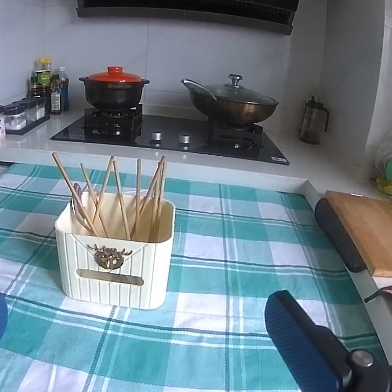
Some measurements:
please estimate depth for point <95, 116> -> roughly 40.8 inches
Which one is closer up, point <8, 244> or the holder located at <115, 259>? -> the holder located at <115, 259>
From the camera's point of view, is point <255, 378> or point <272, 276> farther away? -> point <272, 276>
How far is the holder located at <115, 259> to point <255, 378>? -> roughly 9.8 inches
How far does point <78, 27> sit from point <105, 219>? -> roughly 43.1 inches
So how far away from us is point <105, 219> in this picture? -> roughly 19.8 inches
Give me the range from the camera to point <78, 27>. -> roughly 46.3 inches
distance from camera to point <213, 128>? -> roughly 41.3 inches
